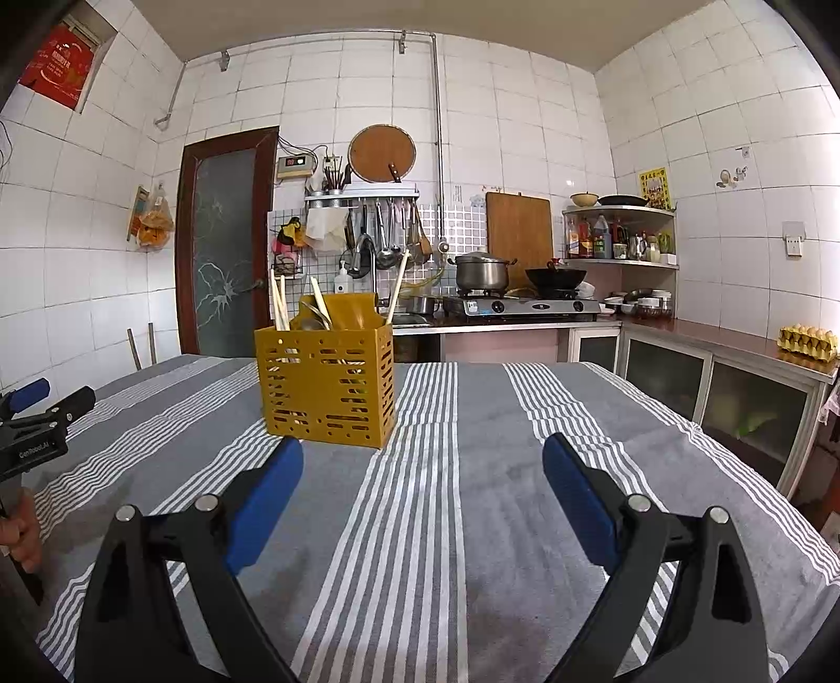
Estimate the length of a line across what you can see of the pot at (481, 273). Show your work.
Physical size ~ 16.8 cm
Edges: (481, 289), (482, 251)
Size in the image = sqrt((482 - 481)**2 + (289 - 251)**2) = 38 px
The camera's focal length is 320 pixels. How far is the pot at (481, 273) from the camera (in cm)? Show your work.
Distance from the camera = focal length * physical size / size in the image = 320 * 16.8 / 38 = 141.5 cm
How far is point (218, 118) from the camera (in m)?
1.31
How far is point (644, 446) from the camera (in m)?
0.27
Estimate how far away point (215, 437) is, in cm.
32.7
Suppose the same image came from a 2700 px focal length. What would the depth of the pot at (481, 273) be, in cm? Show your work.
Distance from the camera = focal length * physical size / size in the image = 2700 * 16.8 / 38 = 1193.7 cm
